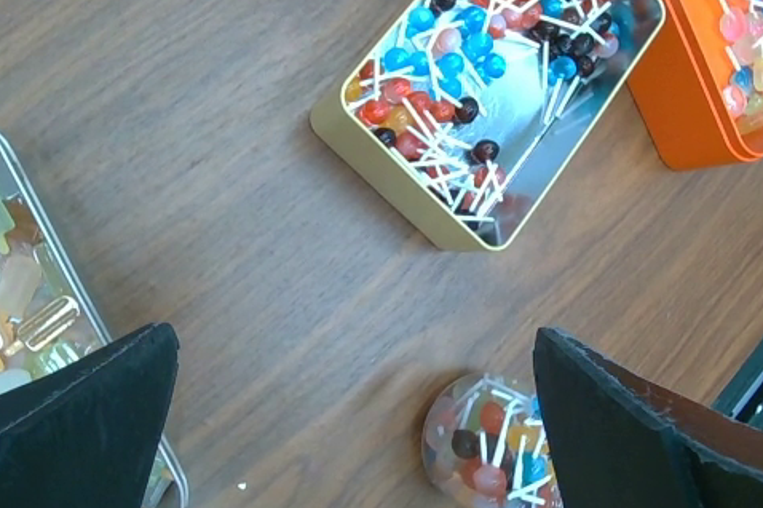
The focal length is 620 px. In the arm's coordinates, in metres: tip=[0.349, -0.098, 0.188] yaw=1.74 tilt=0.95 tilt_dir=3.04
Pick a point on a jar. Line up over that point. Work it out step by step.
Jar: at (486, 446)
Going straight down, the gripper lands at: (245, 306)
Gap right in the image ≈ 0.105 m
Gap up in the image ≈ -0.066 m
Image right, in the arm's axes = (cos(yaw), sin(yaw)) = (cos(1.74), sin(1.74)) = (-0.168, 0.986)
Image up, in the arm's axes = (-sin(yaw), cos(yaw)) = (-0.986, -0.168)
Move = gap right · image right + gap up · image up = 0.105 · (-0.168, 0.986) + (-0.066) · (-0.986, -0.168) = (0.047, 0.115) m
Target = tip + move = (0.349, -0.098) + (0.047, 0.115) = (0.396, 0.017) m
Length of the move = √(0.047² + 0.115²) = 0.124 m
Lined up already (within 0.02 m)? 0.124 ≥ 0.02, so no
